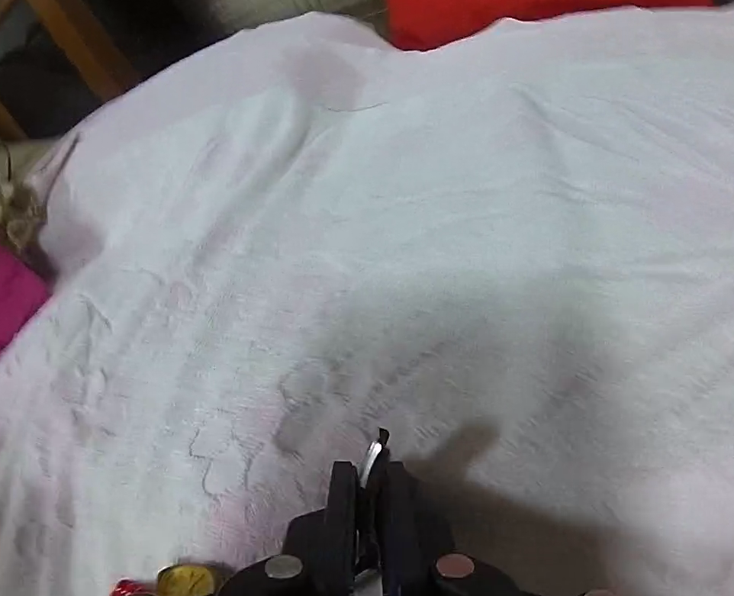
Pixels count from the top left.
Input: What's the range from the camera to the point at <221, 547>? Give it in centimeters. Just the number.
Output: 12.5
Input: Is the point at <350, 300> or is the point at <59, 245> the farther one from the camera?
Output: point at <59, 245>
Input: Depth check: which is nearer the camera, the point at <220, 55> or the point at <336, 433>?
Output: point at <336, 433>
Input: Report the depth value at the point at <7, 420>. Give it in centimeters. Just the number.
Output: 25.4
Input: i need the depth for the point at <568, 153>
Give it in centimeters. Just the number.
Output: 18.9
Input: If you measured straight from the point at <336, 433> to the point at <350, 300> with a ruler, what would you get? Give it in centimeters. Just the number.
Output: 5.8
Input: If you measured straight from the point at <221, 547> to the point at <220, 55> with a ruler, what would you get? Give it in centimeters. Just the number.
Output: 46.9
